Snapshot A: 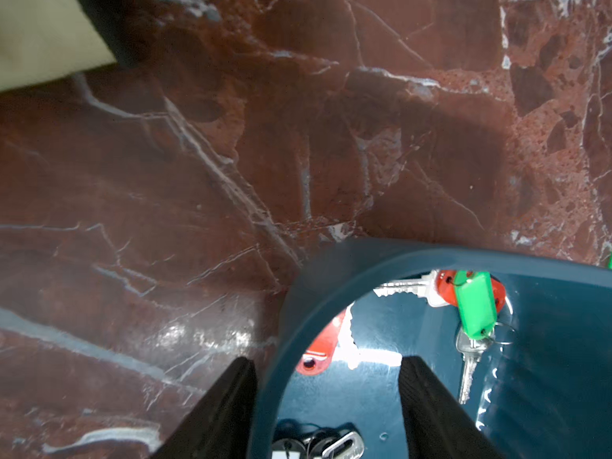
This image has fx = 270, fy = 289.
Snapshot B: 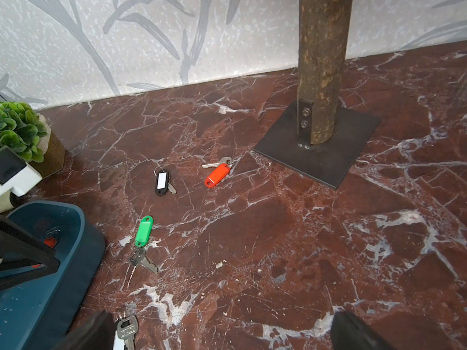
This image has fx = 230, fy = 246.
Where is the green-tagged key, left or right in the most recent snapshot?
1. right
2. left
2. left
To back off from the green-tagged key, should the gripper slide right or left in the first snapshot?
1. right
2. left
2. left
